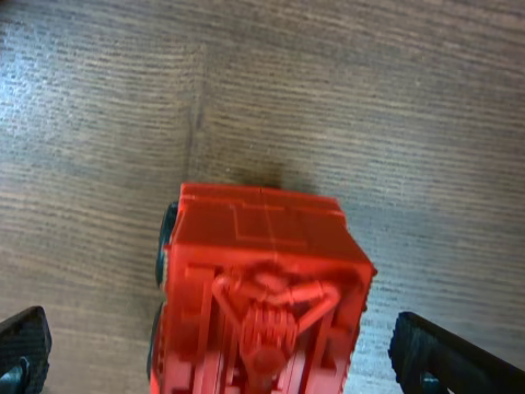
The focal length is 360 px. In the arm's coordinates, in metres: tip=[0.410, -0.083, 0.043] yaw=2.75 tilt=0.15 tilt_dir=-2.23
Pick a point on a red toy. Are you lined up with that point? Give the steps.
Red toy: at (267, 271)
Going straight down, the gripper lands at: (225, 326)
Error right in the picture ≈ 0.009 m
Error up in the picture ≈ 0.023 m
Picture right, in the arm's axes = (cos(yaw), sin(yaw)) = (cos(2.75), sin(2.75)) = (-0.924, 0.382)
Picture up, in the arm's axes = (-sin(yaw), cos(yaw)) = (-0.382, -0.924)
Move = error right × picture right + error up × picture up = 0.009 × (-0.924, 0.382) + 0.023 × (-0.382, -0.924) = (-0.017, -0.018) m
Goal = tip + move = (0.410, -0.083) + (-0.017, -0.018) = (0.393, -0.101) m
Length of the move = √((-0.017)² + (-0.018)²) = 0.025 m
Lined up (within 0.02 m)? 0.025 ≥ 0.02, so no
